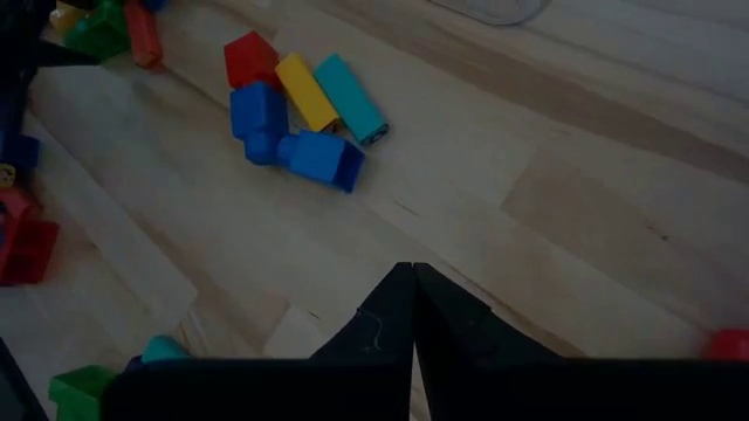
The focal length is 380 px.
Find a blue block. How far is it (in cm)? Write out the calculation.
Location: (359, 112)
Opposite edges: (337, 110), (364, 90)
Size in pixels = sqrt((364 - 337)**2 + (110 - 90)**2) = 34 px
Actual size ~ 2.5 cm
Depth = focal length * actual size / size in pixels = 380 * 2.5 / 34 = 27.9 cm
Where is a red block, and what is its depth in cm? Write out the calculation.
Location: (251, 56)
Opposite edges: (226, 66), (278, 59)
Size in pixels = sqrt((278 - 226)**2 + (66 - 59)**2) = 52 px
Actual size ~ 4.1 cm
Depth = focal length * actual size / size in pixels = 380 * 4.1 / 52 = 30.0 cm
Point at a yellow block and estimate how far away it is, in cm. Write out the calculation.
Location: (313, 104)
Opposite edges: (294, 101), (319, 86)
Size in pixels = sqrt((319 - 294)**2 + (101 - 86)**2) = 29 px
Actual size ~ 2.3 cm
Depth = focal length * actual size / size in pixels = 380 * 2.3 / 29 = 30.1 cm
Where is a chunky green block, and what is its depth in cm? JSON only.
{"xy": [76, 386], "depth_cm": 30.5}
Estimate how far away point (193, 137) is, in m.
0.346
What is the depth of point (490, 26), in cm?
26.3
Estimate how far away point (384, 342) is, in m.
0.062
